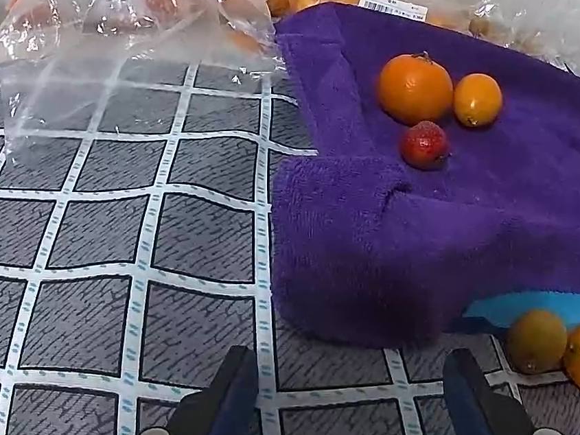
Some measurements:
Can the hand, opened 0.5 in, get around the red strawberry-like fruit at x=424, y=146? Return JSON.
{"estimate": false}
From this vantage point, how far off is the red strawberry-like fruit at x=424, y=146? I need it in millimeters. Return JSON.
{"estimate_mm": 193}
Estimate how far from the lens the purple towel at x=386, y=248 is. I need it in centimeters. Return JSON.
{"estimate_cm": 12.4}
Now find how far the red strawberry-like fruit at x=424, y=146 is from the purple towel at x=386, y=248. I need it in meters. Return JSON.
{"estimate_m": 0.088}
